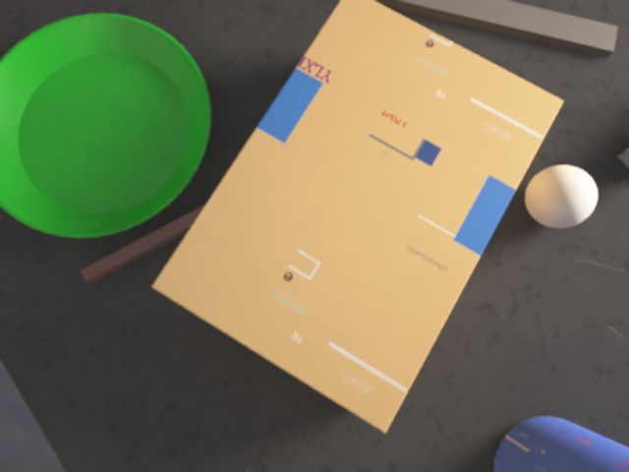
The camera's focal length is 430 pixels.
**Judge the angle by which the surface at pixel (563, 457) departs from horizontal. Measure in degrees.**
90

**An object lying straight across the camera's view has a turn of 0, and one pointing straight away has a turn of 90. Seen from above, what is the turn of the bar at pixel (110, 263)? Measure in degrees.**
29

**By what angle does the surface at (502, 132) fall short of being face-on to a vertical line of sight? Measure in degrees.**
0

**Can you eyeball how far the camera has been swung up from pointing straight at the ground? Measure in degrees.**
10

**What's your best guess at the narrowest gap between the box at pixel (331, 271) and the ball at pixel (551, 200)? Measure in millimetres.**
20

